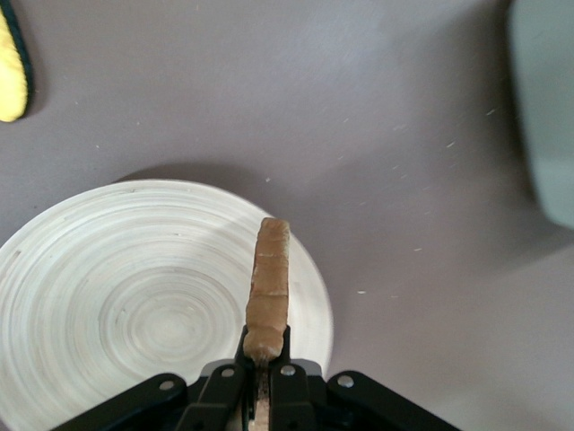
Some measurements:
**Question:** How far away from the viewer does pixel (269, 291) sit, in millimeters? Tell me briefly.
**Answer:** The camera sees pixel (269, 291) at a depth of 151 millimeters.

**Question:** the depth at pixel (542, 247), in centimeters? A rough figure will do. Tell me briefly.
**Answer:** Pixel (542, 247) lies at roughly 38 centimeters from the camera.

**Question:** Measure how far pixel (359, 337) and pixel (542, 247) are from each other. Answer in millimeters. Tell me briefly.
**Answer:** Pixel (359, 337) and pixel (542, 247) sit about 226 millimeters from each other.

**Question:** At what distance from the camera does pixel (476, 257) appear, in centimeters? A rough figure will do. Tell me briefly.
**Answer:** From where the picture was taken, pixel (476, 257) is about 37 centimeters away.

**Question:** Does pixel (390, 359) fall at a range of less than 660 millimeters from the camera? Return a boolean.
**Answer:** true

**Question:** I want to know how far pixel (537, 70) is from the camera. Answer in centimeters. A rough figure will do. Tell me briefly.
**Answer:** The depth of pixel (537, 70) is 29 centimeters.

